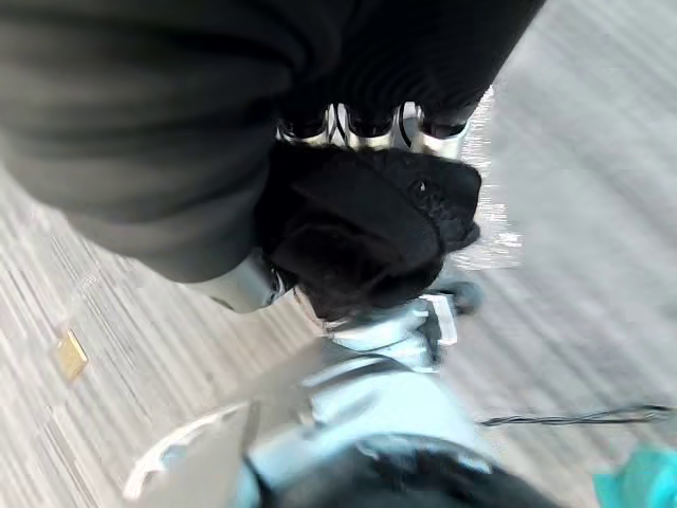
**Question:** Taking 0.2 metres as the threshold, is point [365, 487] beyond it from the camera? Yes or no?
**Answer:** no

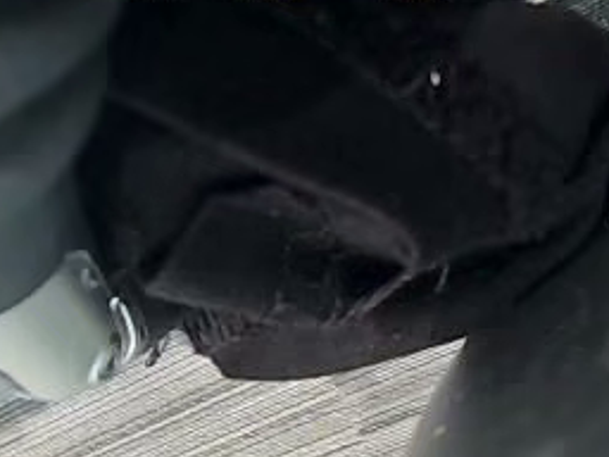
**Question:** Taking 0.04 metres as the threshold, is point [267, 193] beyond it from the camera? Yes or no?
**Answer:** yes

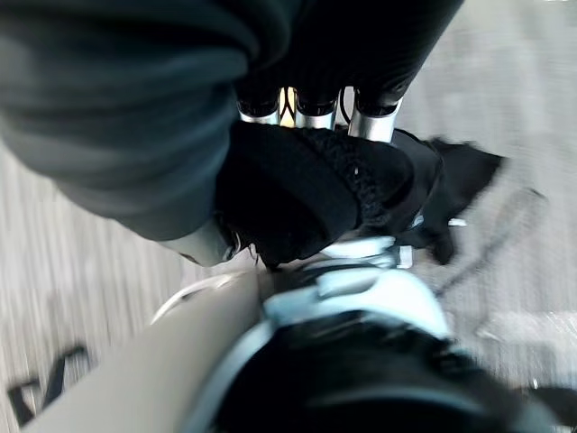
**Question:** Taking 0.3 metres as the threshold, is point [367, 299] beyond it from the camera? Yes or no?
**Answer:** no

